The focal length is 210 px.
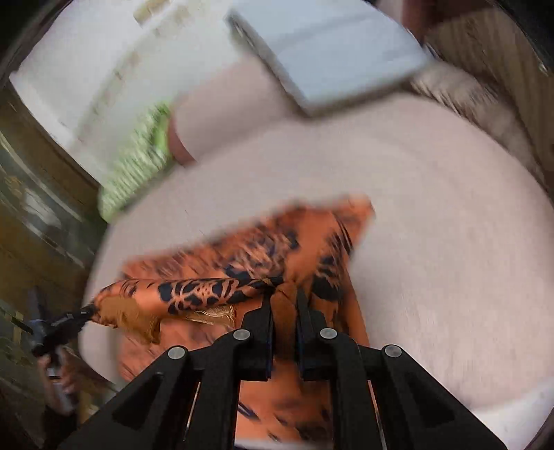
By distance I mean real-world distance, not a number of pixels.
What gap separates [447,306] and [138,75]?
126.0 cm

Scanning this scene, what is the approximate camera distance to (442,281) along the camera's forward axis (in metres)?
0.17

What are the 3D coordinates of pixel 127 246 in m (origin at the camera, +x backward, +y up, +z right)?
(-0.624, -0.055, -0.547)

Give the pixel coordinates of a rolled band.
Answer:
(193, 292)

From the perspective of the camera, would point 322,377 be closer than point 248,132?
Yes

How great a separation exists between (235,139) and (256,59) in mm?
285

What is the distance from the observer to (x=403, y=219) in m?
0.23

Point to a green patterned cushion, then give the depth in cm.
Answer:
[138, 162], 66.9 cm

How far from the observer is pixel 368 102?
0.39 metres

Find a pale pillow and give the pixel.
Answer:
[333,48]

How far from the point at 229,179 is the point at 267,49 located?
0.36 meters

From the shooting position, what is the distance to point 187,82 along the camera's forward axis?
28.42 inches

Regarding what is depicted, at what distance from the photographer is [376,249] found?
226 millimetres

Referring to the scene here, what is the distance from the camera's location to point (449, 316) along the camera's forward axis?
14.5cm

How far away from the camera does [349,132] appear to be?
0.37 metres

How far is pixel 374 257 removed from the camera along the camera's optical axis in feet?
0.73

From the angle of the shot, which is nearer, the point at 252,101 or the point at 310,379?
the point at 310,379

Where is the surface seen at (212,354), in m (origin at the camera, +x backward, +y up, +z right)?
(-0.064, -0.044, -0.024)

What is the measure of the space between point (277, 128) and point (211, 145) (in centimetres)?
27.5

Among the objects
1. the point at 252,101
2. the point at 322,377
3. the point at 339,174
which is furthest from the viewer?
the point at 252,101
